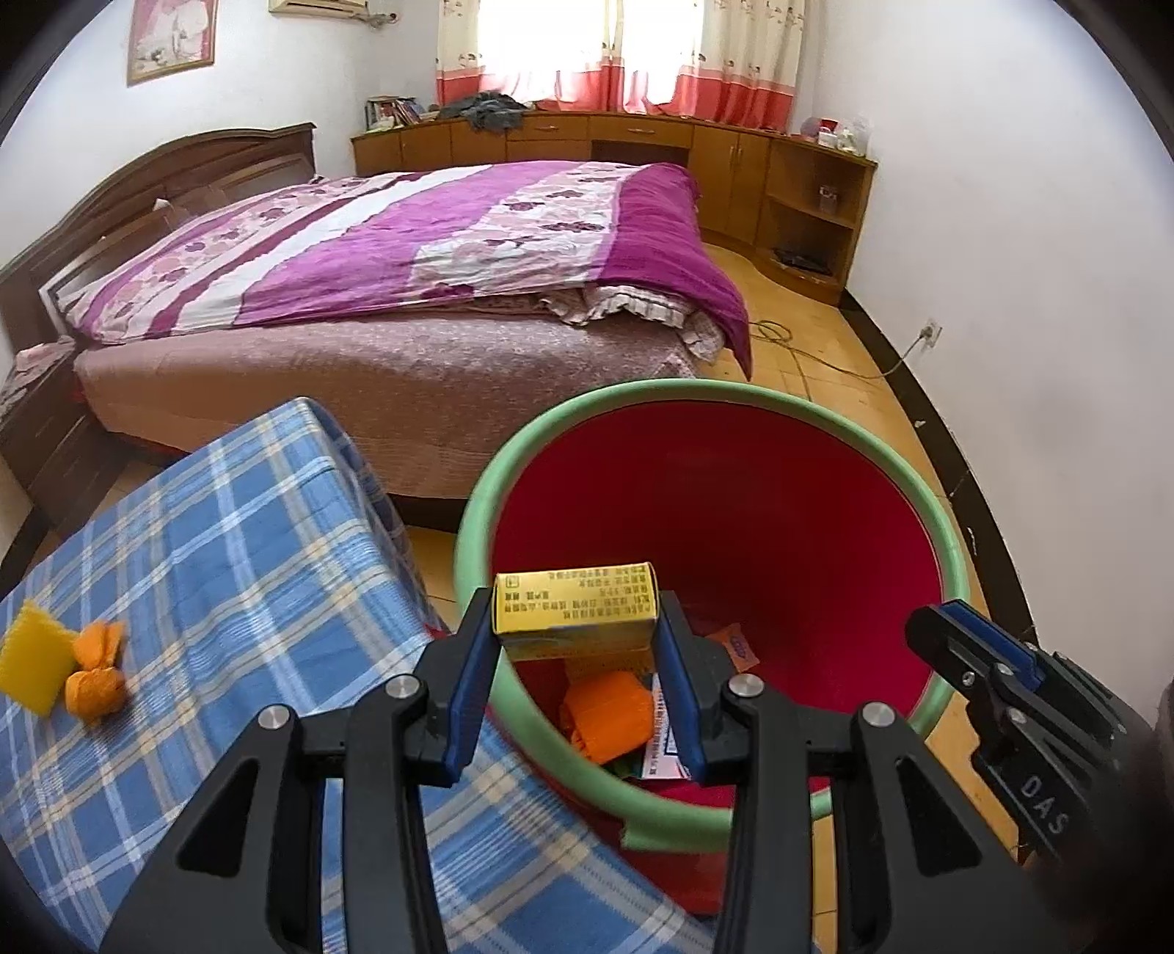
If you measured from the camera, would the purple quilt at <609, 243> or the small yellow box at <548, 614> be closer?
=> the small yellow box
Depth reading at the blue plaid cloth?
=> roughly 19.8 centimeters
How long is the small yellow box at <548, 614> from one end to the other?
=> roughly 4.0 centimeters
